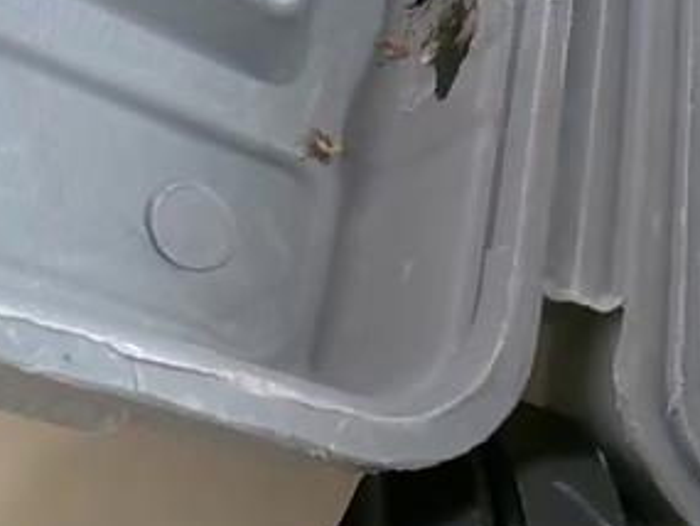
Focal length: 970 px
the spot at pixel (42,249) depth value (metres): 0.092
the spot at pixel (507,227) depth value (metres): 0.078
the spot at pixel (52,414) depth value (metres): 0.075
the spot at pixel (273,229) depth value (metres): 0.101
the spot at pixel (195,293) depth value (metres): 0.096
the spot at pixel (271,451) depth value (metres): 0.070
